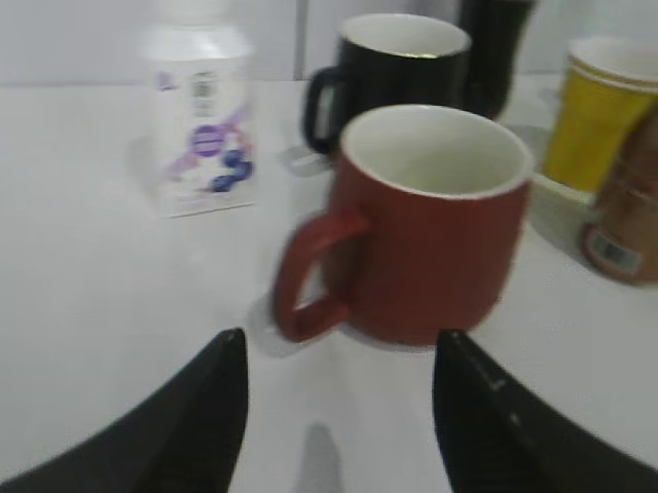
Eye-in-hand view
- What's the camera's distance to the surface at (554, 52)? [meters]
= 0.515
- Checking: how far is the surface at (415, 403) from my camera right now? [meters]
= 0.205
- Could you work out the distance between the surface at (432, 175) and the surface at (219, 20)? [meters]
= 0.132
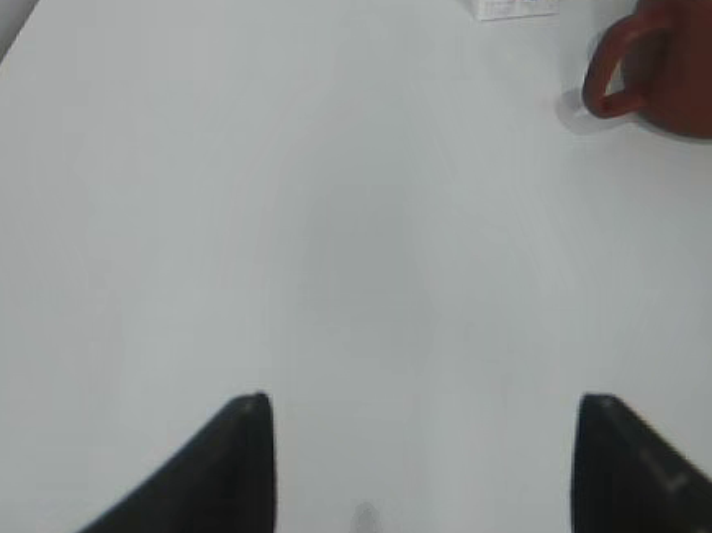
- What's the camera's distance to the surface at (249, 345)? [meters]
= 0.352
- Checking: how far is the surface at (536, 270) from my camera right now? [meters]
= 0.368
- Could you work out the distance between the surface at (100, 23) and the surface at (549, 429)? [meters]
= 0.385
